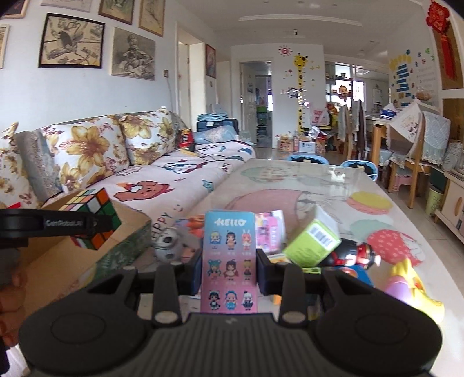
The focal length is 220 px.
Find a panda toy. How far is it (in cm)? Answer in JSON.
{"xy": [168, 246], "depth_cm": 29.2}
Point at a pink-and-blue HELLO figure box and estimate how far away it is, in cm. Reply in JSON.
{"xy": [231, 287], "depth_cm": 11.2}
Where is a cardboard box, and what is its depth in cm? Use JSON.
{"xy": [60, 267], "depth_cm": 28.1}
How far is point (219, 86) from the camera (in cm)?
340.5
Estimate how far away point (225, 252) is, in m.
0.120
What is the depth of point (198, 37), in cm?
219.0
